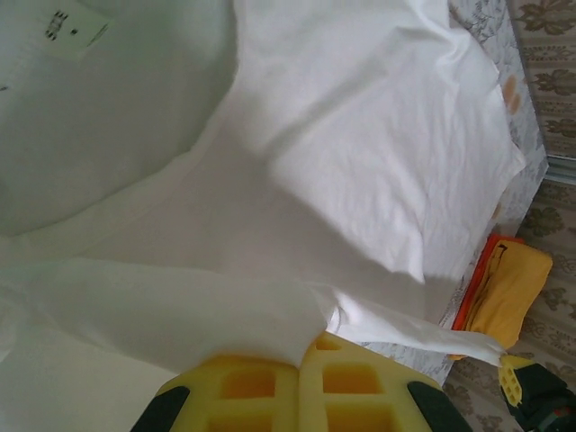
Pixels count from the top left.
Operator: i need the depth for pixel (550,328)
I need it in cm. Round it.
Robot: 67 cm.
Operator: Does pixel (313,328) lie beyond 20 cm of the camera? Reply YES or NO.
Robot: NO.
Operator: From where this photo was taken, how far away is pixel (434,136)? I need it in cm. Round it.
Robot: 37 cm.
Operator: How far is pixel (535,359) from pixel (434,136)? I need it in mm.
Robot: 563 mm.
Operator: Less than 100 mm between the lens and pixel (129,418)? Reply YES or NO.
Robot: NO.
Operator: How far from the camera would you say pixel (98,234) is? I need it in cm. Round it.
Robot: 18 cm.
